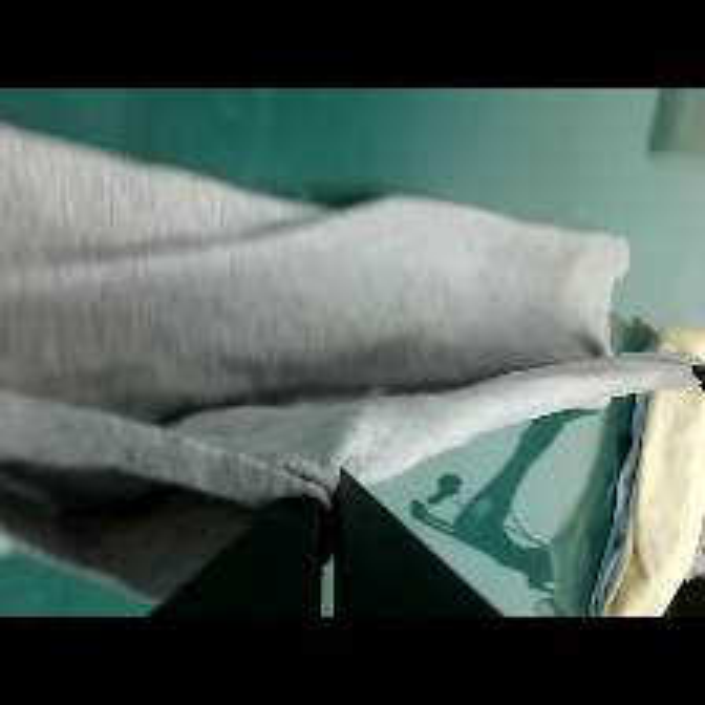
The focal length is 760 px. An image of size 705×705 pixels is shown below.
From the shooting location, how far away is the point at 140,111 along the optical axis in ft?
1.010

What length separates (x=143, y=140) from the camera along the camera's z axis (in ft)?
1.021

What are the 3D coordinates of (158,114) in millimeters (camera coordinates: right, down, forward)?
(-71, -104, 314)

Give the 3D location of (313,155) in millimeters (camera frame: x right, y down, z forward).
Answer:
(-8, -105, 381)

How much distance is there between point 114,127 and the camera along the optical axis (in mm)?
301

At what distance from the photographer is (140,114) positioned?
0.308m

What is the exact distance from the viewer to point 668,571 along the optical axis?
85.9cm

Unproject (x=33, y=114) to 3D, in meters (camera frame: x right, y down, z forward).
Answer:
(-0.108, -0.092, 0.277)

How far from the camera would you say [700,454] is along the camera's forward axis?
859mm

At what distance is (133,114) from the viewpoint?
12.05 inches

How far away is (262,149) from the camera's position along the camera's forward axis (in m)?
0.357

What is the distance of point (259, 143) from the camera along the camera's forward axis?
0.355 meters
